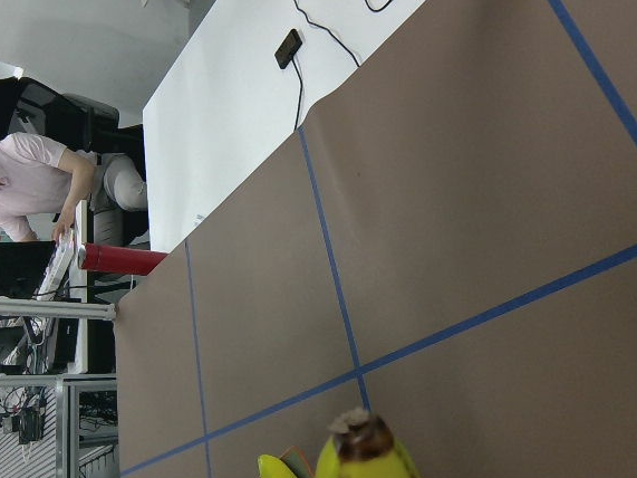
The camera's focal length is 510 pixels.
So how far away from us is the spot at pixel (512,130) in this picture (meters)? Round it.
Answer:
around 0.54 meters
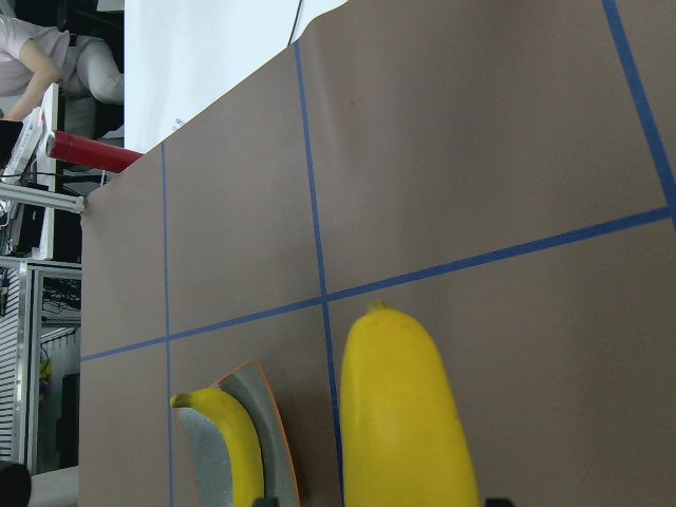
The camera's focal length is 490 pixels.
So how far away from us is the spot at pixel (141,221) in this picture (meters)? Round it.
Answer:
around 1.03 meters
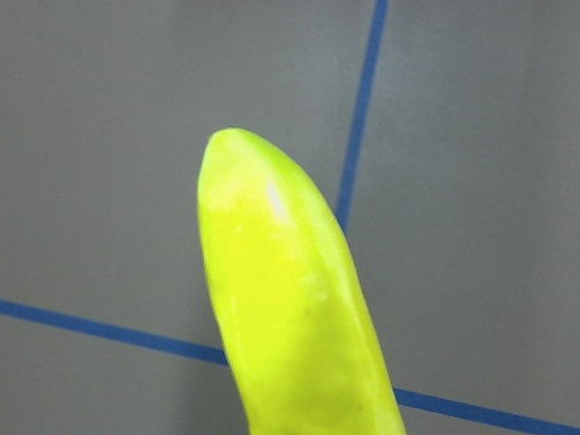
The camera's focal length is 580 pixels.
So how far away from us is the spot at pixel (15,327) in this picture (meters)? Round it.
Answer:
around 0.43 meters
